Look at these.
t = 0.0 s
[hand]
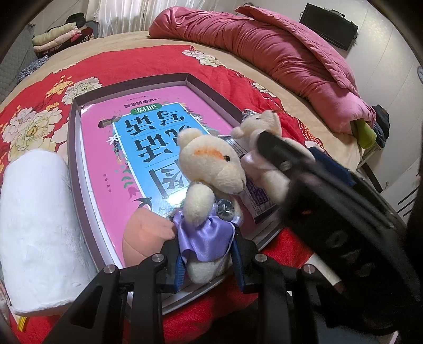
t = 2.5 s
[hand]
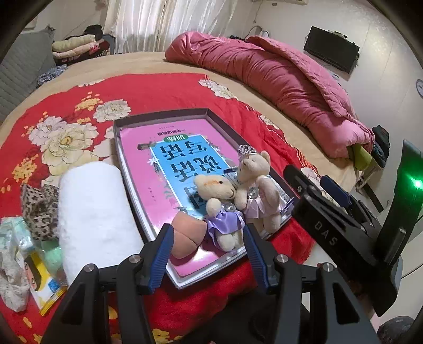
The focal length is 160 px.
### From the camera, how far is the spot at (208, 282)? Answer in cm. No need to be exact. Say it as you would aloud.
Sixteen centimetres

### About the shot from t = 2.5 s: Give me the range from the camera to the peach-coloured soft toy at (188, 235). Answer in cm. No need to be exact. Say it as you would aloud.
Sixteen centimetres

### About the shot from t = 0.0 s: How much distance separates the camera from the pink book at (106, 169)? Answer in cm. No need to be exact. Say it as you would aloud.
Fifteen centimetres

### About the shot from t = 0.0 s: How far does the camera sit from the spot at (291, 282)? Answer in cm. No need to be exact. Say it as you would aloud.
Six centimetres

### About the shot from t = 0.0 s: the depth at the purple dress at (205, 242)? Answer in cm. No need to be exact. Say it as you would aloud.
Nine centimetres

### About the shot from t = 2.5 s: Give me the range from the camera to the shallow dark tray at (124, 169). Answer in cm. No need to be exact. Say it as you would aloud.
Twenty-one centimetres

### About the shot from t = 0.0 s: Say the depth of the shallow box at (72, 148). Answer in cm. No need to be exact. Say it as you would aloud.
Thirteen centimetres

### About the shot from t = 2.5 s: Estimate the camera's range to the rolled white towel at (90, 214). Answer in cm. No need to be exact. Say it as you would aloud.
Eleven centimetres

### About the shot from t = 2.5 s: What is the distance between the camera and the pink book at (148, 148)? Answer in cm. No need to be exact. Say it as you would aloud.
Twenty-seven centimetres

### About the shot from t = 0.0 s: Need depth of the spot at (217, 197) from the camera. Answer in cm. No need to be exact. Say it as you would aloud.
Ten centimetres

